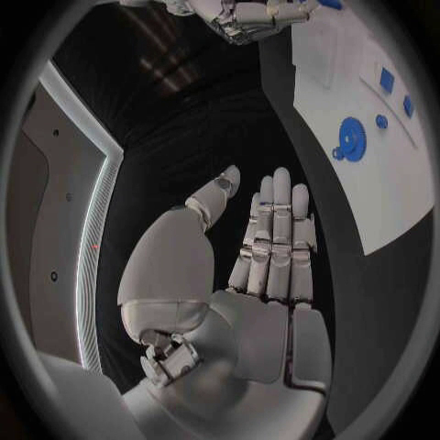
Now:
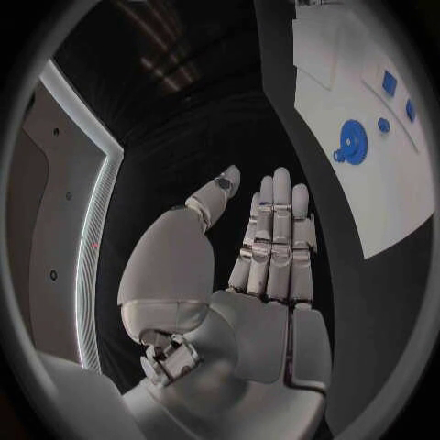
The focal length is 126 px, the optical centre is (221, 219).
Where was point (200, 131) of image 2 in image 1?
[200, 131]
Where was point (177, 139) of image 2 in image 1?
[177, 140]
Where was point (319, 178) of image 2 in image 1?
[319, 177]
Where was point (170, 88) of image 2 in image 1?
[170, 88]
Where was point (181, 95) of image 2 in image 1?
[180, 96]
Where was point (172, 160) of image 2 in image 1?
[172, 161]
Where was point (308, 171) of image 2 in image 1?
[308, 171]
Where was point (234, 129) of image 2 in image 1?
[233, 129]
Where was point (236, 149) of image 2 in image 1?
[235, 149]
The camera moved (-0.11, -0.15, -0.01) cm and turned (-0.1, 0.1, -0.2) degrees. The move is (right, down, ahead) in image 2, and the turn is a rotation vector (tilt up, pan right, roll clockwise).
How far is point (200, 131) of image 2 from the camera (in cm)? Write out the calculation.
In image 1: (200, 131)
Lens distortion: too large to triangulate
Depth by eye ≈ 94.2 cm
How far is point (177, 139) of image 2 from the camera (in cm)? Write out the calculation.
In image 1: (177, 140)
Lens distortion: too large to triangulate
Depth by eye ≈ 100.2 cm
